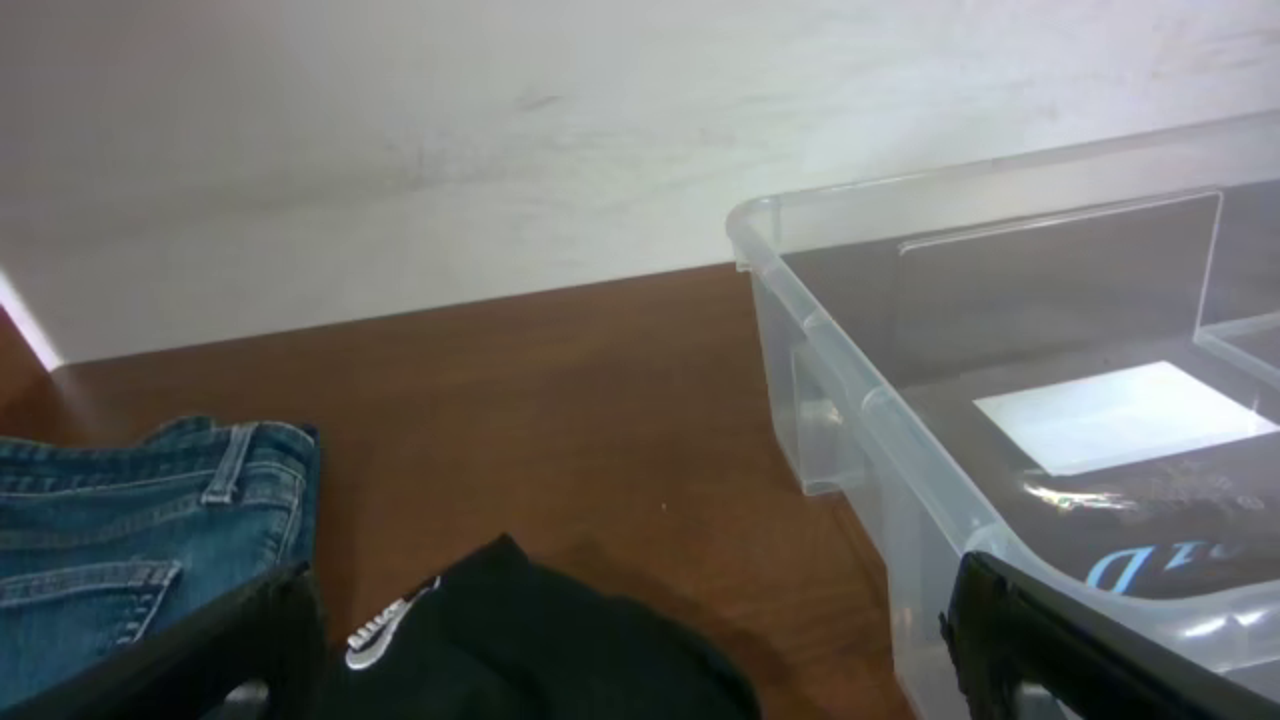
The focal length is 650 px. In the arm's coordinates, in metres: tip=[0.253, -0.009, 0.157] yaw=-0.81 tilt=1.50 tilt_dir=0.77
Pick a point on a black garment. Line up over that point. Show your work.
Black garment: pixel (517, 647)
Where the gripper would land: below the image
Gap right in the image ≈ -0.063 m
Gap up in the image ≈ 0.088 m
Image right, in the arm's axes = (cos(yaw), sin(yaw)) = (cos(-0.81), sin(-0.81)) = (0.689, -0.724)
Image up, in the arm's axes = (-sin(yaw), cos(yaw)) = (0.724, 0.689)
Move = gap right × image right + gap up × image up = -0.063 × (0.689, -0.724) + 0.088 × (0.724, 0.689) = (0.020, 0.106) m
New position = tip + move = (0.253, -0.009) + (0.020, 0.106) = (0.273, 0.097) m
Length of the move = √(0.020² + 0.106²) = 0.108 m
Lined up before the move (within 0.02 m)? 0.108 ≥ 0.02, so no
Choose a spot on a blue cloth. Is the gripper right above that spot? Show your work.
Blue cloth: pixel (145, 527)
Where the gripper would land: below the image
Gap right in the image ≈ -0.275 m
Gap up in the image ≈ 0.176 m
Image right, in the arm's axes = (cos(yaw), sin(yaw)) = (cos(-0.81), sin(-0.81)) = (0.689, -0.724)
Image up, in the arm's axes = (-sin(yaw), cos(yaw)) = (0.724, 0.689)
Move = gap right × image right + gap up × image up = -0.275 × (0.689, -0.724) + 0.176 × (0.724, 0.689) = (-0.062, 0.320) m
New position = tip + move = (0.253, -0.009) + (-0.062, 0.320) = (0.191, 0.311) m
Length of the move = √((-0.062)² + 0.320²) = 0.326 m
Lined up (within 0.02 m)? 0.326 ≥ 0.02, so no
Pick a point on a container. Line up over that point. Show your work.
Container: pixel (1021, 303)
Where the gripper would land: below the image
Gap right in the image ≈ 0.210 m
Gap up in the image ≈ 0.285 m
Image right, in the arm's axes = (cos(yaw), sin(yaw)) = (cos(-0.81), sin(-0.81)) = (0.689, -0.724)
Image up, in the arm's axes = (-sin(yaw), cos(yaw)) = (0.724, 0.689)
Move = gap right × image right + gap up × image up = 0.210 × (0.689, -0.724) + 0.285 × (0.724, 0.689) = (0.351, 0.044) m
New position = tip + move = (0.253, -0.009) + (0.351, 0.044) = (0.604, 0.035) m
Length of the move = √(0.351² + 0.044²) = 0.354 m
Lined up before the move (within 0.02 m)? 0.354 ≥ 0.02, so no
